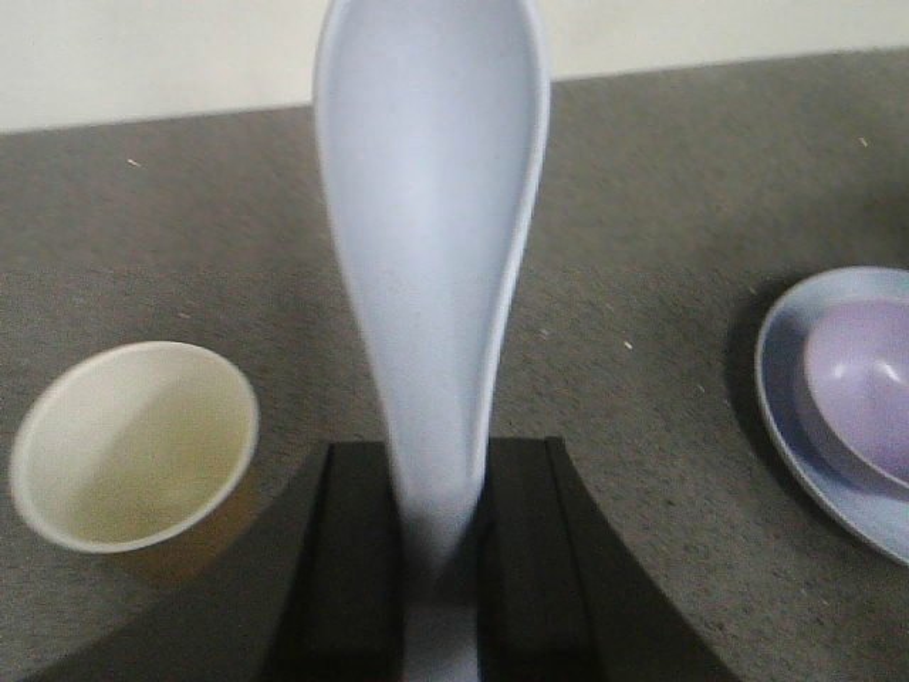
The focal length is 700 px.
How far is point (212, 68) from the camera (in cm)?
55.3
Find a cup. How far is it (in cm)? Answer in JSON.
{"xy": [134, 451], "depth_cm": 33.5}
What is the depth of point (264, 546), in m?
0.08
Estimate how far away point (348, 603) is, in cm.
7.9
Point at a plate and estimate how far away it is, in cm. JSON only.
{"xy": [872, 515], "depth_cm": 41.1}
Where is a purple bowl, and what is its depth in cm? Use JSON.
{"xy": [854, 411], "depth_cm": 44.4}
